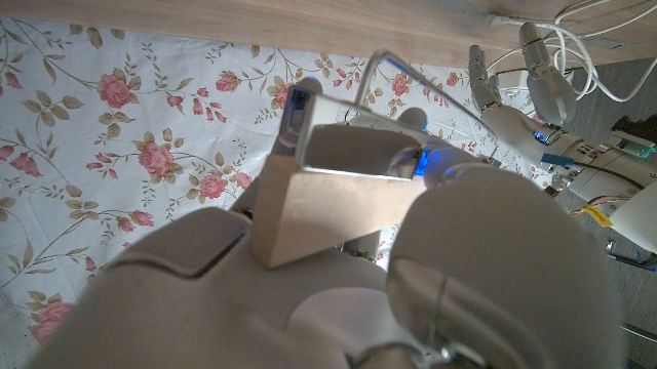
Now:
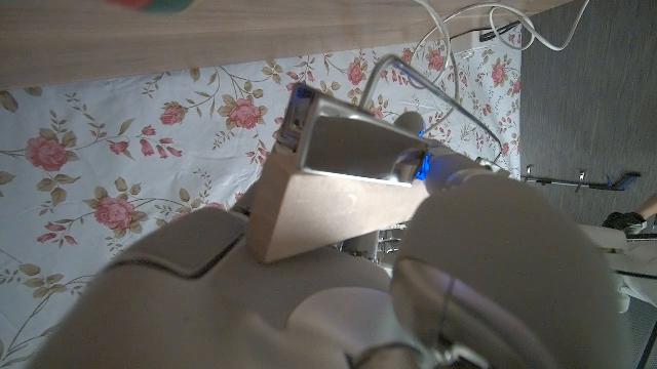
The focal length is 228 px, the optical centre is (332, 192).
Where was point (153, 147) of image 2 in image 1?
[203, 108]
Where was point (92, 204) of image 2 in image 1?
[139, 146]
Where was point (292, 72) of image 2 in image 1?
[341, 69]
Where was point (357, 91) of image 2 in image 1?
[398, 102]
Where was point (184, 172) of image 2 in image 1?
[224, 138]
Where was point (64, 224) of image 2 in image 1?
[111, 158]
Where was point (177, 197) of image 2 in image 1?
[212, 159]
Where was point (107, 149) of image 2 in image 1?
[164, 99]
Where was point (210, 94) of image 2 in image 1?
[264, 73]
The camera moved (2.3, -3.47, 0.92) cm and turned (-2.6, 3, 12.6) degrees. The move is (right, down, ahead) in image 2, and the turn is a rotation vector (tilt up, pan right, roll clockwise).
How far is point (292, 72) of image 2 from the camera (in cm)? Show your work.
Same point in image 1: (341, 69)
Lens distortion: small, but non-square pixels can throw off triangulation
Depth by eye ≈ 50.5 cm
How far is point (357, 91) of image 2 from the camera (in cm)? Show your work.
Same point in image 1: (398, 102)
Lens distortion: small, but non-square pixels can throw off triangulation
Depth by eye ≈ 58.7 cm
